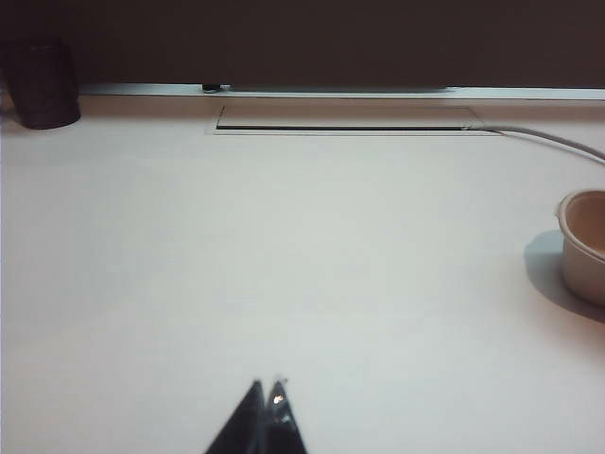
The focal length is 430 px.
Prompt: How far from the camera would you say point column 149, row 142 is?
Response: Roughly 20.7 in from the viewpoint.

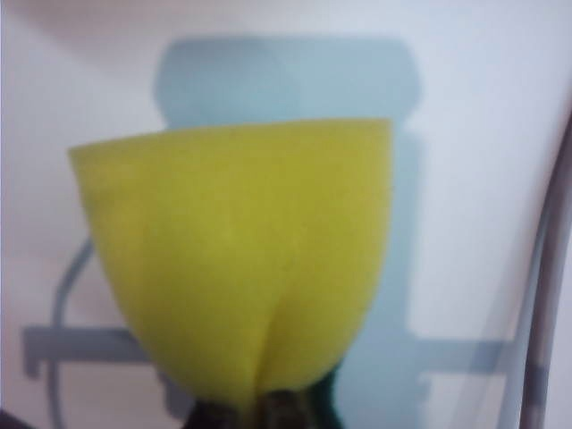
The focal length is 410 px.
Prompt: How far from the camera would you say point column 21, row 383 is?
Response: Roughly 5.9 in from the viewpoint.

